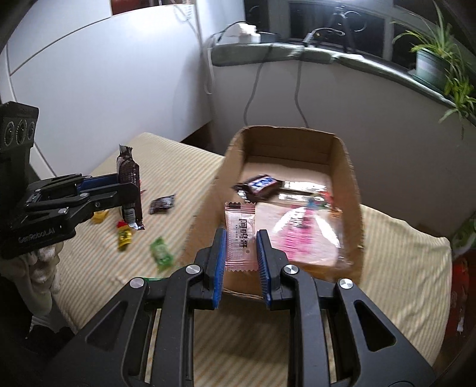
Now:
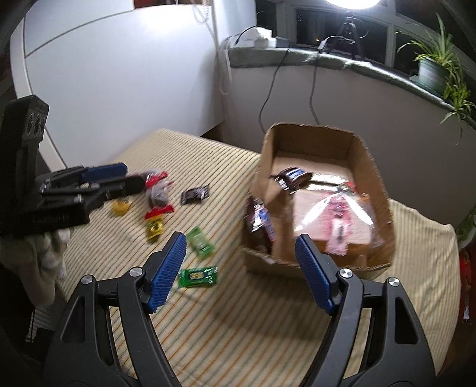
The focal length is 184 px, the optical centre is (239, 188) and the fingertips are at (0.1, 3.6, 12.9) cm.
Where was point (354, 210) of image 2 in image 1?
[320, 226]
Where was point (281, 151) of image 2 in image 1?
[254, 156]
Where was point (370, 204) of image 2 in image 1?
[341, 220]
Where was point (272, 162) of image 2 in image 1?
[242, 169]
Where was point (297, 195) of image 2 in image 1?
[258, 208]
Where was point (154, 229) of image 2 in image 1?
[123, 238]
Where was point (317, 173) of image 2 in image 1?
[289, 181]
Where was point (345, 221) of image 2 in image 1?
[306, 238]
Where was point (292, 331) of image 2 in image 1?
[241, 348]
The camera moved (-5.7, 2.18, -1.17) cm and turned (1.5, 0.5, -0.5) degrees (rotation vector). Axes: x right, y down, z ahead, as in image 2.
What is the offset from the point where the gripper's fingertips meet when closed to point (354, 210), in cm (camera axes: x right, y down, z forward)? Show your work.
Match in image 1: (320, 226)
Lens distortion: too large to triangulate
Depth ≈ 19.1 cm
Right of the camera ≈ 14.1 cm
Down from the camera ≈ 2.7 cm
From the fingertips = (right, down, depth) − fingertips = (14.1, 2.7, 19.1) − (0.1, 3.6, 12.9) = (14.0, -0.9, 6.2) cm
Between the fingers? no
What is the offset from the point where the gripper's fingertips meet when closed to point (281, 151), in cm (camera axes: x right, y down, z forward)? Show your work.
Match in image 1: (254, 156)
Lens distortion: too large to triangulate
Depth ≈ 35.2 cm
Right of the camera ≈ 8.4 cm
Down from the camera ≈ -7.1 cm
From the fingertips = (right, down, depth) − fingertips = (8.4, -7.1, 35.2) − (0.1, 3.6, 12.9) = (8.3, -10.7, 22.3) cm
Between the fingers? no
